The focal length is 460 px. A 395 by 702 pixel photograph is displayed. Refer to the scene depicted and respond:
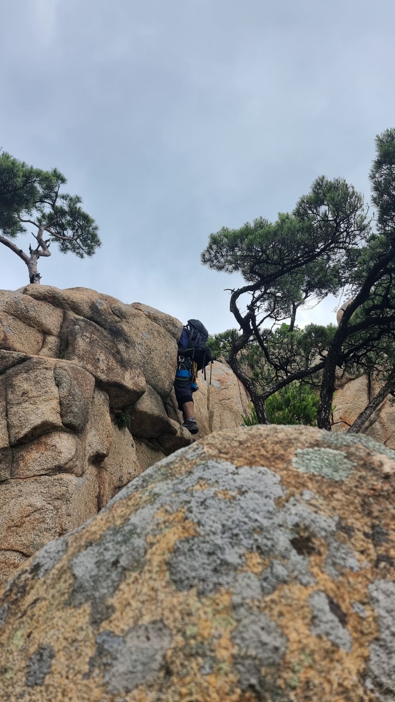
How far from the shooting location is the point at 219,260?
13594 mm

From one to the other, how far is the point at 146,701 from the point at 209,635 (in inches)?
11.7

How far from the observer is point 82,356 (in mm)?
8148

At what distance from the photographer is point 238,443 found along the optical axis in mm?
2738

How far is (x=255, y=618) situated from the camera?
1759mm

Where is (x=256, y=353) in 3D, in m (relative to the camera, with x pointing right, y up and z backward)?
(1.79, -0.07, -13.91)

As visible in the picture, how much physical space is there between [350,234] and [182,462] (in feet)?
37.0

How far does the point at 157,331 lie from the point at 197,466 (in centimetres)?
824

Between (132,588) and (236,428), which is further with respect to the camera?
(236,428)

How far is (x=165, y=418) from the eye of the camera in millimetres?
9930

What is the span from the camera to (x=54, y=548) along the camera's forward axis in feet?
8.13

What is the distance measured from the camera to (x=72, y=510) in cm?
630

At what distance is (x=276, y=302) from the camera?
47.9ft

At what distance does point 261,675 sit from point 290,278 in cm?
1289

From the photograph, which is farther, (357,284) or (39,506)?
(357,284)

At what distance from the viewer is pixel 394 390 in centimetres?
1209

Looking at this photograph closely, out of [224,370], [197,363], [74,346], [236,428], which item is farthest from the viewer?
[224,370]

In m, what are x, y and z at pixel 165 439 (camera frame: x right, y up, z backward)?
(-0.71, -2.00, -10.42)

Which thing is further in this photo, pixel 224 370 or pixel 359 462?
pixel 224 370

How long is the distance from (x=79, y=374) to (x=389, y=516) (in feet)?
19.3

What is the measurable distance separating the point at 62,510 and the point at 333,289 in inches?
419

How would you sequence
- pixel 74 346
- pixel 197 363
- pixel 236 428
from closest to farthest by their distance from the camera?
pixel 236 428
pixel 74 346
pixel 197 363

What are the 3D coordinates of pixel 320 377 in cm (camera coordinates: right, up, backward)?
(401, -86, -1505)
